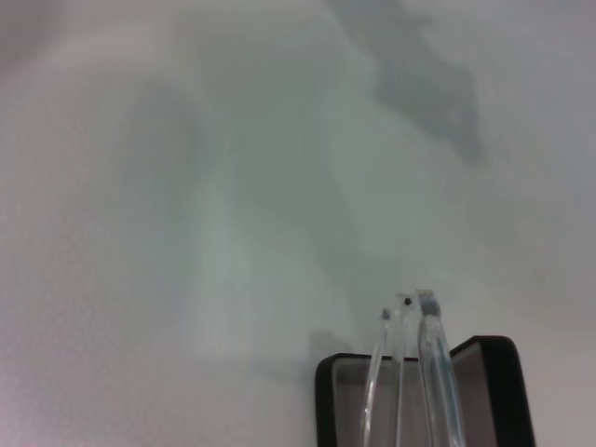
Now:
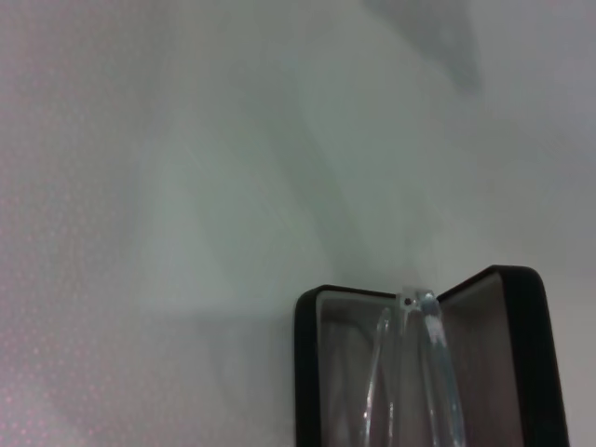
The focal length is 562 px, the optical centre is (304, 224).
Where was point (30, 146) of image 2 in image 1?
[102, 253]
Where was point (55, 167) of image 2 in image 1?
[121, 268]
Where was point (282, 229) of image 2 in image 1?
[303, 304]
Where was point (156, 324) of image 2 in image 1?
[202, 392]
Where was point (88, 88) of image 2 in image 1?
[144, 202]
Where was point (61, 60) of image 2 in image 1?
[123, 182]
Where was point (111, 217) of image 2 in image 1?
[164, 305]
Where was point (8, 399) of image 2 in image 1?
out of view
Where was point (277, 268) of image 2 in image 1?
[300, 338]
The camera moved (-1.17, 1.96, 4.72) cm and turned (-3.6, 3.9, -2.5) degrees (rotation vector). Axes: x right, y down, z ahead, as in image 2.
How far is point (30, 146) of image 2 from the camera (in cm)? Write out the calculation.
Same point in image 1: (102, 253)
Lens distortion: small
Corrected for the turn = (102, 253) rotated by (3.6, -3.9, 2.5) degrees = (57, 208)
Disparity in y = 208 - 146 = 62 px
Pixels from centre = 208 - 224 = -16 px
Depth = (focal length · move down - pixels from centre · move ahead) / disparity = (562 · 1.96 - (-16) · 4.72) / 62 = (1101.52 - (-75.52)) / 62 = 1177.04 / 62 = 19.0 cm
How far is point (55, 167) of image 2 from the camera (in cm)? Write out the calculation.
Same point in image 1: (121, 268)
Lens distortion: small
Corrected for the turn = (121, 268) rotated by (3.6, -3.9, 2.5) degrees = (77, 224)
Disparity in y = 224 - 167 = 57 px
Pixels from centre = 224 - 224 = 0 px
Depth = (focal length · move down - pixels from centre · move ahead) / disparity = (562 · 1.96 - 0 · 4.72) / 57 = (1101.52 - 0) / 57 = 1101.52 / 57 = 19.3 cm
